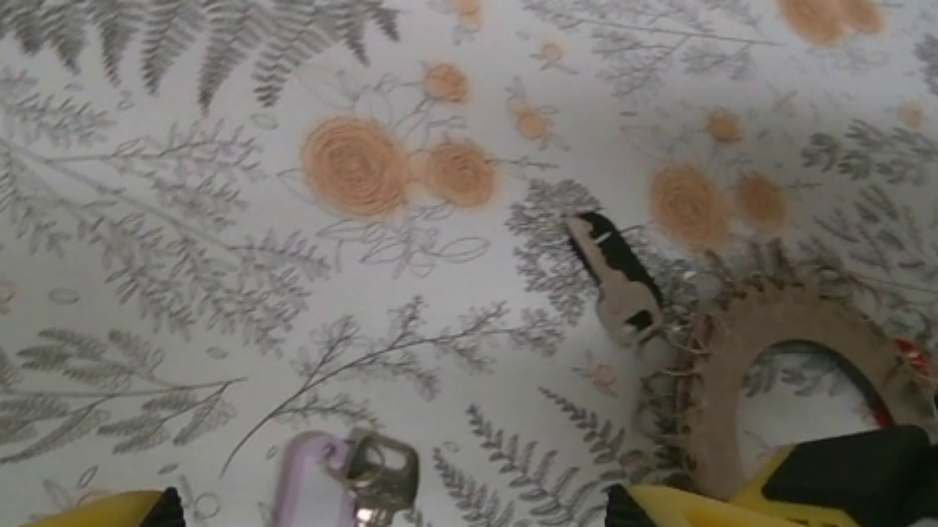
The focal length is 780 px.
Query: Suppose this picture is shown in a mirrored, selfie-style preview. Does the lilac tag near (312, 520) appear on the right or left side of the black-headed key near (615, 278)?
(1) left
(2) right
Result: (2) right
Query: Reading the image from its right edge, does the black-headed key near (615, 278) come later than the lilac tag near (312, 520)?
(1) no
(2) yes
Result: (1) no
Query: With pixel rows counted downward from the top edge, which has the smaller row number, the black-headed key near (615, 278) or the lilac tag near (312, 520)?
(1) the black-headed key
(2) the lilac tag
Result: (1) the black-headed key
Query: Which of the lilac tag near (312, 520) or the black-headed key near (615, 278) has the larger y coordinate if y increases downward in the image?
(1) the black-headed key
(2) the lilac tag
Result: (2) the lilac tag
